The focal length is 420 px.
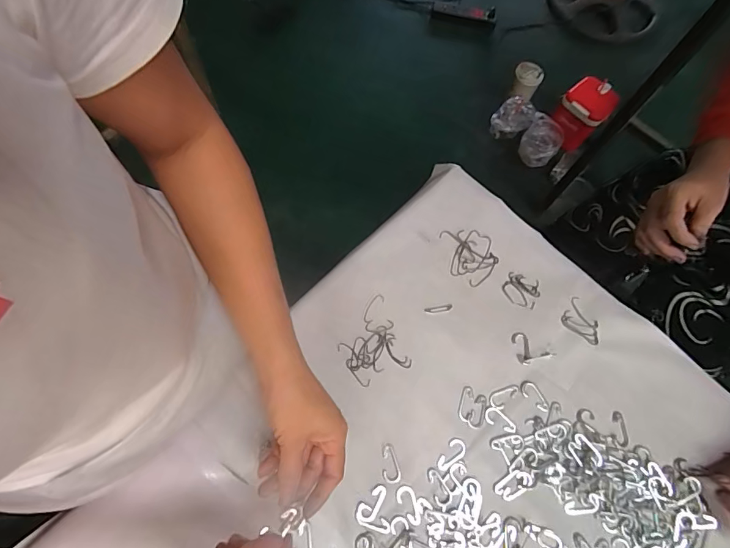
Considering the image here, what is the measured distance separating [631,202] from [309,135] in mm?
1498

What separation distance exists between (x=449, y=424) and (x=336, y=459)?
0.487ft

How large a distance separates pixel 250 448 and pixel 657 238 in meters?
0.517

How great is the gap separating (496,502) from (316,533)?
0.185m

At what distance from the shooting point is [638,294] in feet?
2.333

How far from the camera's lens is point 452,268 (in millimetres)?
522

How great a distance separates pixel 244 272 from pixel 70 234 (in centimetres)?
15.7

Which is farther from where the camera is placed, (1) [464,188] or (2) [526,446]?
(1) [464,188]

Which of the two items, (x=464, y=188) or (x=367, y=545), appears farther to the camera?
(x=464, y=188)

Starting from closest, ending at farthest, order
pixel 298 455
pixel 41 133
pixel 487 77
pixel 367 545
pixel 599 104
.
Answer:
pixel 41 133 → pixel 298 455 → pixel 367 545 → pixel 599 104 → pixel 487 77

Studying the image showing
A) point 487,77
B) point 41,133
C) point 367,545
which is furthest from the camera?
point 487,77

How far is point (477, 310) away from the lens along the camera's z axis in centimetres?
50.5

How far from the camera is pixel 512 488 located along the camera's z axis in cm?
43.9

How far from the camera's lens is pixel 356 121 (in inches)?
71.90

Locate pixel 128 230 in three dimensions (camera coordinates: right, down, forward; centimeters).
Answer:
(-11.6, -2.2, 20.9)

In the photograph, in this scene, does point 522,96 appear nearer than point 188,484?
No

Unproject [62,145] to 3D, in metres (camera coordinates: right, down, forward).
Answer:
(-0.124, -0.053, 0.173)

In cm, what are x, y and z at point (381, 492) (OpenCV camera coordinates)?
(1.7, 22.3, 43.3)

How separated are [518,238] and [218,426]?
41.8 centimetres

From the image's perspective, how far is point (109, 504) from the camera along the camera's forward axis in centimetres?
39.6

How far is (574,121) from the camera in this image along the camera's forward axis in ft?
4.891

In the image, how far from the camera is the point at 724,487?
0.423 metres

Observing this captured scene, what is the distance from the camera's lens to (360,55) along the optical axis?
1.702 meters
